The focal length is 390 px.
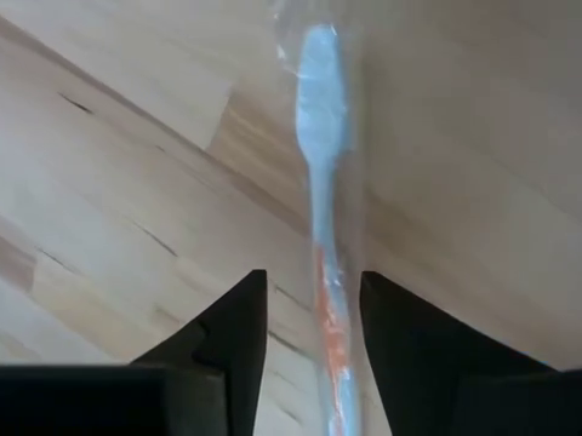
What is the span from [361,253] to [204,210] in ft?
0.182

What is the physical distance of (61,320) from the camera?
0.194m

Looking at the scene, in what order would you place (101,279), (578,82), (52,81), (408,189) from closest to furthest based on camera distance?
(578,82) < (408,189) < (52,81) < (101,279)

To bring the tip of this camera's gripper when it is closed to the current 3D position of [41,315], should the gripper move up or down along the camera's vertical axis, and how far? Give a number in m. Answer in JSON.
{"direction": "down", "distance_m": 0.032}

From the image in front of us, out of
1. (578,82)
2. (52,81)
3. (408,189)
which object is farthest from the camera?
(52,81)

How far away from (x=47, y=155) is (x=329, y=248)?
115 mm

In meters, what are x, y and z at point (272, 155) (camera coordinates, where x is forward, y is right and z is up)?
(0.119, -0.006, 0.019)

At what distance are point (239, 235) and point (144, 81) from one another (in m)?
0.058

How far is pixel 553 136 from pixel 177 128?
0.341ft

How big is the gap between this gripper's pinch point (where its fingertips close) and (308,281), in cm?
2.5

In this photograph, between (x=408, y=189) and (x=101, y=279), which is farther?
(x=101, y=279)

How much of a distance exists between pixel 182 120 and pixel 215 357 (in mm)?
86

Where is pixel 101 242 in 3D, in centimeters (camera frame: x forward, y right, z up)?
(16.0, -7.9, -1.0)

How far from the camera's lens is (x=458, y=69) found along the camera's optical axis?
9.4 cm

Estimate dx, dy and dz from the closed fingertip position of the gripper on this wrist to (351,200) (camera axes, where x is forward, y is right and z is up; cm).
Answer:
(0.8, 1.1, 2.4)

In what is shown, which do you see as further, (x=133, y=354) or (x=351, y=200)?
(x=133, y=354)

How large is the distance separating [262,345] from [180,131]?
0.073 meters

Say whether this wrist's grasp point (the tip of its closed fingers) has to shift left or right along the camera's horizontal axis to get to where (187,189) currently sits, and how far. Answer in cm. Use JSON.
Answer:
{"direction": "left", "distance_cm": 4.2}

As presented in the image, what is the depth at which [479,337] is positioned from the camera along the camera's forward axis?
0.068m

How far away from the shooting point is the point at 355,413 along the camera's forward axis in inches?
6.06

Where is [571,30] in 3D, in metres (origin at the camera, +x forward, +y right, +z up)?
(0.085, 0.059, 0.040)

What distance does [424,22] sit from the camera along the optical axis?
3.63 inches

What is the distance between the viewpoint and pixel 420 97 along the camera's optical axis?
99 mm

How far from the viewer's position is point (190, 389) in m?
0.042

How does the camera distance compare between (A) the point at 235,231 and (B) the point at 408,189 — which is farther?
(A) the point at 235,231

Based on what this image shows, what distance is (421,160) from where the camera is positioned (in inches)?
4.16

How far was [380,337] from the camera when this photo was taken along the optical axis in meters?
0.088
